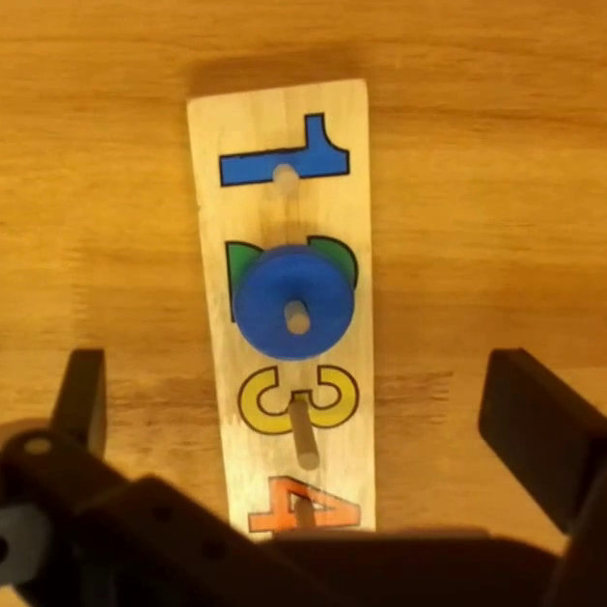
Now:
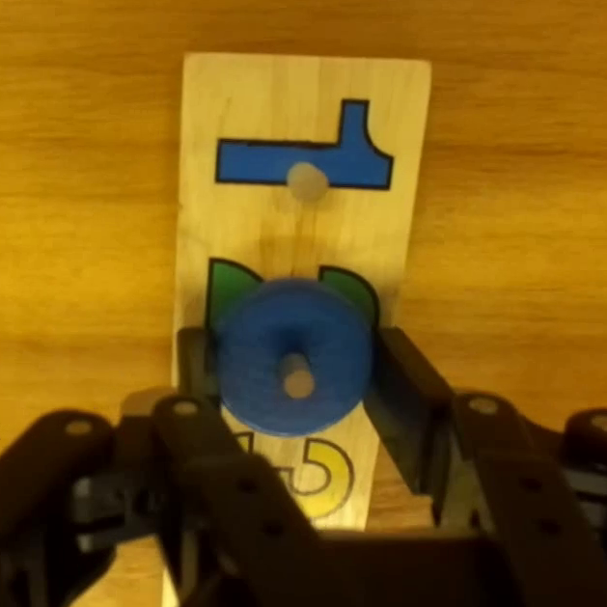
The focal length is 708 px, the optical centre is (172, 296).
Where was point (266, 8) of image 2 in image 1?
[312, 2]
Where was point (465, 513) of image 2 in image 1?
on the gripper
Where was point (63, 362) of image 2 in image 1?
[143, 272]
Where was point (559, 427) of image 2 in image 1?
[529, 336]
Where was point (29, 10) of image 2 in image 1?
[134, 0]
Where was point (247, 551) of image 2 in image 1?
on the gripper
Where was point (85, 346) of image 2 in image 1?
[161, 261]
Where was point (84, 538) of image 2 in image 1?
on the gripper
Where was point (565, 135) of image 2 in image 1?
[537, 104]
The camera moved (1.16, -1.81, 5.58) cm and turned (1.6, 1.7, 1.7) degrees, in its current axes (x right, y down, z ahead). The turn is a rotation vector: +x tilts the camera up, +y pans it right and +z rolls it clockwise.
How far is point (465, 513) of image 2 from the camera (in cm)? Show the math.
Match in image 1: it moves with the camera, so can't triangulate
Depth by eye ~ 11.0 cm
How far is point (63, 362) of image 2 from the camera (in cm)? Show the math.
Match in image 1: (143, 272)
Lens distortion: small
Corrected for the turn = (143, 272) rotated by (-1.6, -1.7, -1.7) degrees = (122, 293)
Parallax in y = 293 - 362 = -69 px
Pixels from centre = 293 - 296 = -3 px
Depth = (focal length * move down - pixels from centre * move ahead) / parallax = (708 * (-1.81) - (-3) * 5.58) / (-69) = (-1281.48 - (-16.74)) / (-69) = -1264.74 / (-69) = 18.3 cm
